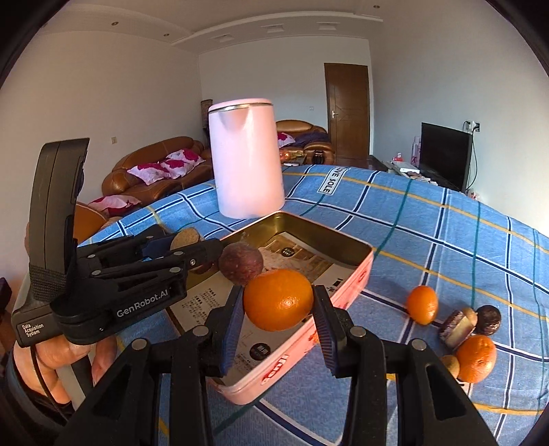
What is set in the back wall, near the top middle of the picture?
a brown door
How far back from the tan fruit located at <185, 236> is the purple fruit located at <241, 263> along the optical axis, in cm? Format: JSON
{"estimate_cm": 4.1}
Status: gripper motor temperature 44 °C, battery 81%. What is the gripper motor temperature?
The gripper motor temperature is 44 °C.
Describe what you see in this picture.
A black gripper holds an orange fruit over a tilted pink-sided box on a table with a blue striped cloth, with more fruit to the right and a living room behind.
